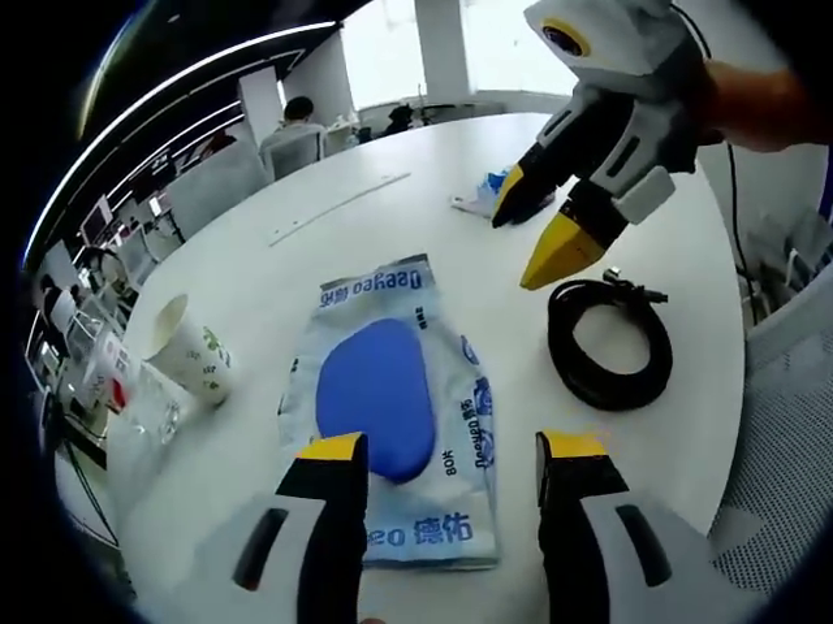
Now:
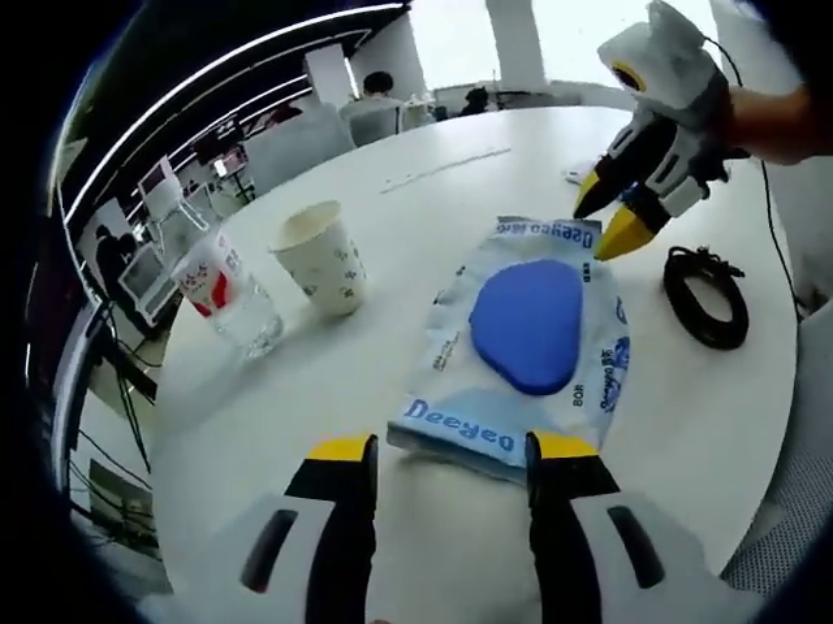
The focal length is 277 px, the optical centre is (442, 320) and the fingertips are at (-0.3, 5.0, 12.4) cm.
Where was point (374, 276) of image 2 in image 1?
[240, 357]
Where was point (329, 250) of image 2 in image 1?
[182, 352]
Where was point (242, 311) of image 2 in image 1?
[142, 404]
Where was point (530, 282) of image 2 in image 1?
[365, 352]
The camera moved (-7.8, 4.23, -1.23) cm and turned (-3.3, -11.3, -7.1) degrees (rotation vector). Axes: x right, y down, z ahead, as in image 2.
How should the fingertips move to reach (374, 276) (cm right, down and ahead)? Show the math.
Match in image 1: (240, 357)
Lens distortion: too large to triangulate
Estimated depth: about 25.3 cm
Right of the camera: about -6.4 cm
Down from the camera: about -4.2 cm
From the fingertips = (right, down, depth) - fingertips = (-6.4, -4.2, 25.3) - (-0.3, 5.0, 12.4) = (-6.1, -9.2, 12.9) cm
Between the fingers? no
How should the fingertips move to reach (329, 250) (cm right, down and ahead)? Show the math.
Match in image 1: (182, 352)
Lens distortion: too large to triangulate
Estimated depth: about 17.7 cm
Right of the camera: about -7.8 cm
Down from the camera: about -4.9 cm
From the fingertips = (right, down, depth) - fingertips = (-7.8, -4.9, 17.7) - (-0.3, 5.0, 12.4) = (-7.5, -9.9, 5.3) cm
Between the fingers? no
